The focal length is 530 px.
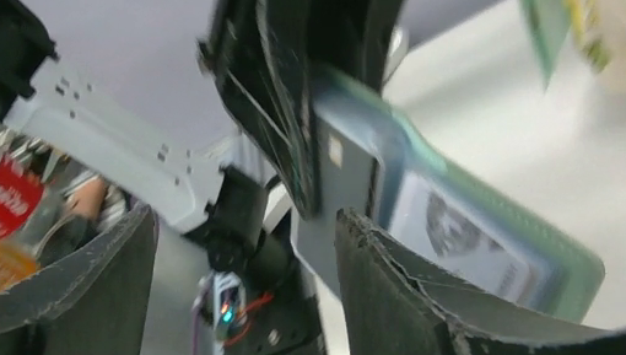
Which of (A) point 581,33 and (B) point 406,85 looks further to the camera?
(B) point 406,85

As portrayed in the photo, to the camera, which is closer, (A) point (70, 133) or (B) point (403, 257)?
(B) point (403, 257)

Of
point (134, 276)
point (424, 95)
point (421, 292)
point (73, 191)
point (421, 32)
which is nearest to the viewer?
point (421, 292)

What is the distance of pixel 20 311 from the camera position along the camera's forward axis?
73 mm

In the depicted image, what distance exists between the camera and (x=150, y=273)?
0.444ft

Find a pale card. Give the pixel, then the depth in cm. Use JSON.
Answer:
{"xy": [449, 230], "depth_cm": 19.0}

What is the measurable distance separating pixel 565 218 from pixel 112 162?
40.3cm

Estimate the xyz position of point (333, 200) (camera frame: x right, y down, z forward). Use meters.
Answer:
(0.008, 0.010, 0.241)

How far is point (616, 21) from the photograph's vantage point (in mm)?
364

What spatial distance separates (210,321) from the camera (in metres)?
0.61

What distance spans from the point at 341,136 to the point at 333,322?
358 millimetres

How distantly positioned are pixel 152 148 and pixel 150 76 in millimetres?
346

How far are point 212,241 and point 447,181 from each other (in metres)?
0.36

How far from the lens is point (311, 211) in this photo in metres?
0.25

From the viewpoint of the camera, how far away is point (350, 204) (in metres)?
0.23

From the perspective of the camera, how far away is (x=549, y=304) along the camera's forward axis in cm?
16.8

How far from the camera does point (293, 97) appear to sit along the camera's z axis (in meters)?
0.23

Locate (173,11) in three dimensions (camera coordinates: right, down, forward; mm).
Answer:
(-194, -231, 714)
